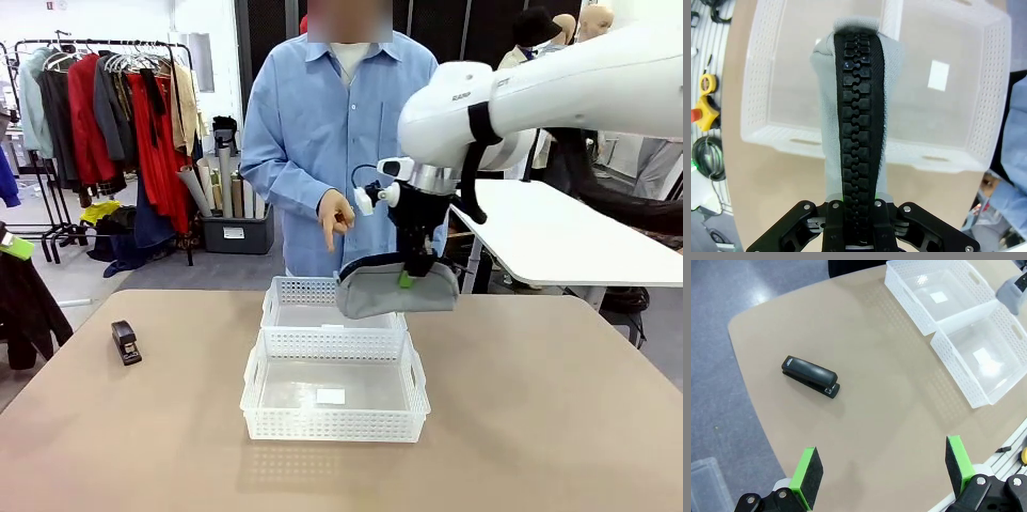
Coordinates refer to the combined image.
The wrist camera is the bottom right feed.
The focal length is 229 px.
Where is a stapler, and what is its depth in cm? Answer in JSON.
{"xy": [811, 376], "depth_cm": 40.6}
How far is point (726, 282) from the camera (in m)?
1.606
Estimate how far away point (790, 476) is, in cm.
38.6
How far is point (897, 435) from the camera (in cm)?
45.0
